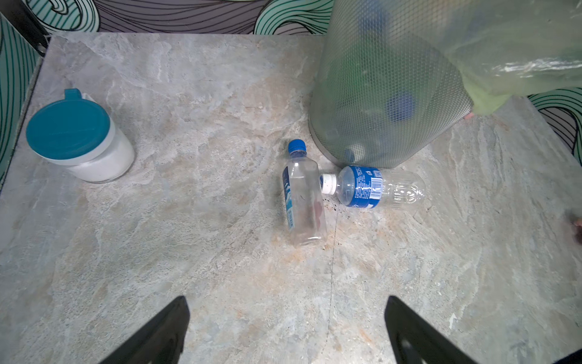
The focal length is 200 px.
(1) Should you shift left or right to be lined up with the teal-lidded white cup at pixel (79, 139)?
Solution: Left!
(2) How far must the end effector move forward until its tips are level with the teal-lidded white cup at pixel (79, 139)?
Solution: 7.5 in or so.
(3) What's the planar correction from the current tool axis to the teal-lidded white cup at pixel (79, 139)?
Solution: You'd move 9.9 in left and 1.0 in up.
